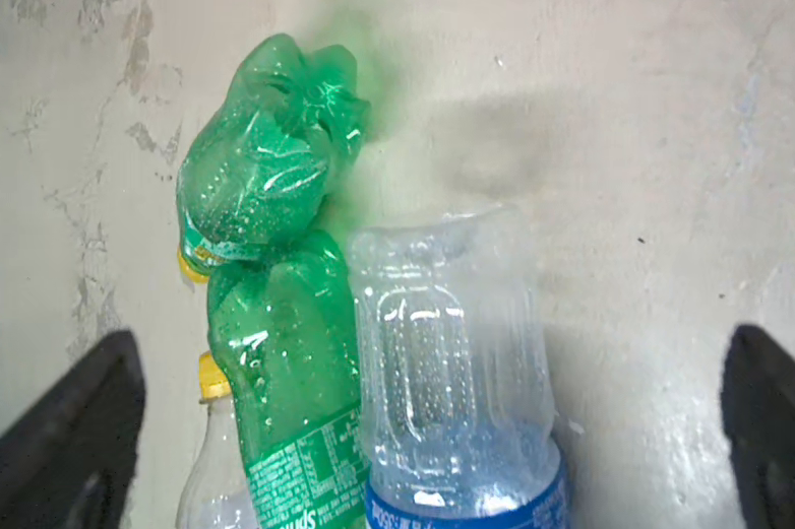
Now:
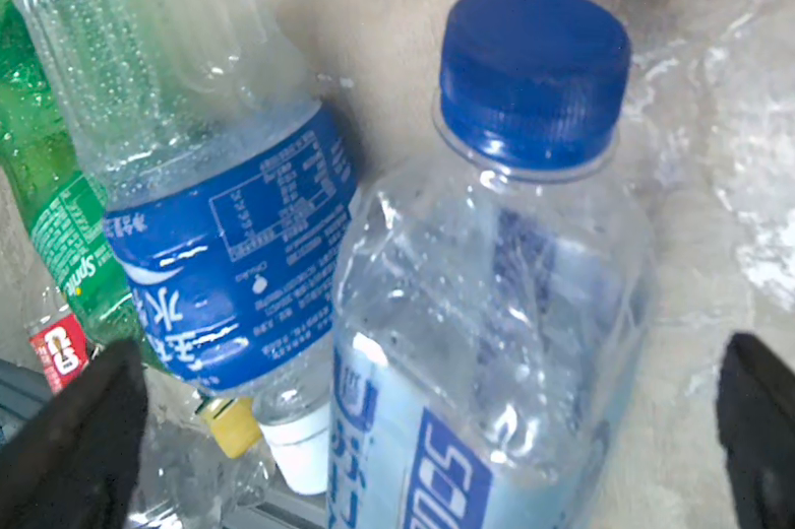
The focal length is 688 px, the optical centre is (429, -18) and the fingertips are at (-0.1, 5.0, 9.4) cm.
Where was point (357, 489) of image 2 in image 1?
out of view
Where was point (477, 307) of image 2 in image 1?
out of view
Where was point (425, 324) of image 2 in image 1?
out of view
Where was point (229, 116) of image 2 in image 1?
[514, 455]
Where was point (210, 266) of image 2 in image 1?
out of view
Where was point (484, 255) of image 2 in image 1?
out of view
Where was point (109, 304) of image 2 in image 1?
out of view
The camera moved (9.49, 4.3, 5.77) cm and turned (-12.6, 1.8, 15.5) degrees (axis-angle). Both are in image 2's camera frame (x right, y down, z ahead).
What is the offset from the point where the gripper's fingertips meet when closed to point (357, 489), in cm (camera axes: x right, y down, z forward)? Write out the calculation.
In image 1: out of view, so can't triangulate
Estimated depth ~ 14.2 cm
Right of the camera ~ -1.5 cm
Down from the camera ~ 9.8 cm
Offset = (right, down, depth) - fingertips = (-1.5, 9.8, 14.2) - (-0.1, 5.0, 9.4) = (-1.4, 4.8, 4.8) cm
Between the fingers? no
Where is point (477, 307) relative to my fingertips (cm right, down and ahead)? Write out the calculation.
In image 1: out of view, so can't triangulate
Estimated depth ~ 11.7 cm
Right of the camera ~ 0.8 cm
Down from the camera ~ 5.2 cm
Offset = (right, down, depth) - fingertips = (0.8, 5.2, 11.7) - (-0.1, 5.0, 9.4) = (0.9, 0.2, 2.3) cm
Between the fingers? no
